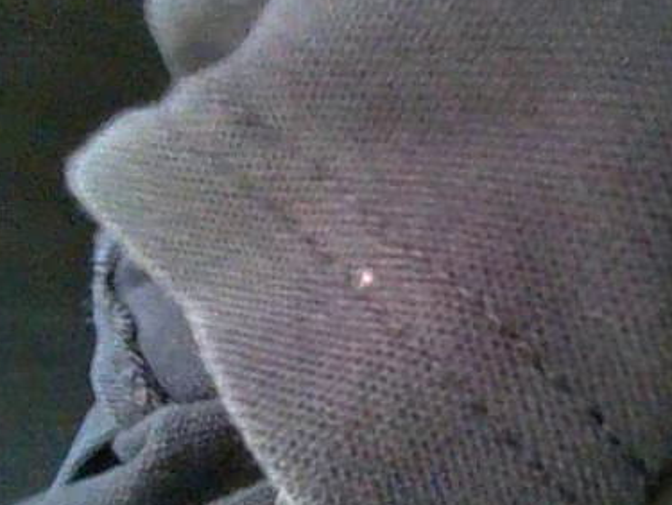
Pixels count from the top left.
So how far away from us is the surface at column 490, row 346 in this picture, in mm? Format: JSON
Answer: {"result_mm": 55}
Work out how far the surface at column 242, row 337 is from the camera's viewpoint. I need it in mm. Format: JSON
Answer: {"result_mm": 62}
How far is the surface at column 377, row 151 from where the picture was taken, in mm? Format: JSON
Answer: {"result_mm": 61}
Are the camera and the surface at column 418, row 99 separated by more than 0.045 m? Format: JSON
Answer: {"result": true}
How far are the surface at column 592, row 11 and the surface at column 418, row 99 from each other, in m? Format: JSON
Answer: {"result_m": 0.016}
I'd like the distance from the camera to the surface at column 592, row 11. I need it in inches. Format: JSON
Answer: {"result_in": 2.3}
